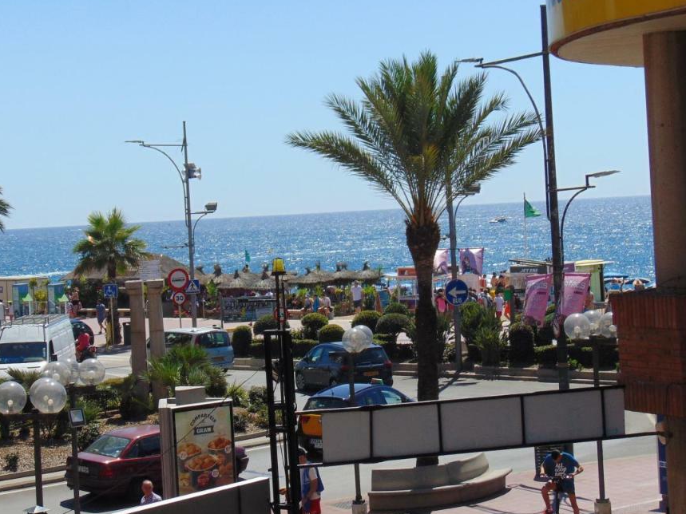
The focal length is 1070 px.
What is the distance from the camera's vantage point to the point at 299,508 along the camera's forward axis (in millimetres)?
10863

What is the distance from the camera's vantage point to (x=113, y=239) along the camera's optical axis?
46430 millimetres

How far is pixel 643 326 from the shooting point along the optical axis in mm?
9657

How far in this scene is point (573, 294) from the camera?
82.9 feet

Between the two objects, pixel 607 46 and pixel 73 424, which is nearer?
pixel 607 46

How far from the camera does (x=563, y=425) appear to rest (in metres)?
12.0

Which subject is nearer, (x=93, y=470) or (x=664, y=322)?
(x=664, y=322)

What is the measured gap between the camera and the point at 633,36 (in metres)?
9.73

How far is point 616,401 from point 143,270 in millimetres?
20780

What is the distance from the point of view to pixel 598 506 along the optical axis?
13216 mm

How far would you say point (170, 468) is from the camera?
47.2 feet

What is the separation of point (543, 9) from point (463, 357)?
1281 cm

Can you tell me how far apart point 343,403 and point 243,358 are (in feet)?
50.8

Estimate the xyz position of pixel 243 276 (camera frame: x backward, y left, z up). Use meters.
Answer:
(-58.70, 5.42, -1.07)

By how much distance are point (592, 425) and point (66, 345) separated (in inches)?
906

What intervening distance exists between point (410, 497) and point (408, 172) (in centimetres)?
633

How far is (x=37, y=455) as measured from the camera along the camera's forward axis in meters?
13.5

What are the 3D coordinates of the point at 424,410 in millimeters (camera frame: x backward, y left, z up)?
(-11714, -879, -1662)

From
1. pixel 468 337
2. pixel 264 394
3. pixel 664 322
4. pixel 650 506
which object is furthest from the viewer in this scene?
pixel 468 337

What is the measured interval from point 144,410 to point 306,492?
32.4 ft

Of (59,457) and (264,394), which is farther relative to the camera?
(264,394)

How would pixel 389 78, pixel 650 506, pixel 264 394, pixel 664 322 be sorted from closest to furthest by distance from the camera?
pixel 664 322 < pixel 650 506 < pixel 389 78 < pixel 264 394

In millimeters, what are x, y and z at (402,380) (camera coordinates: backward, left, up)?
(-30483, -1662, -3476)
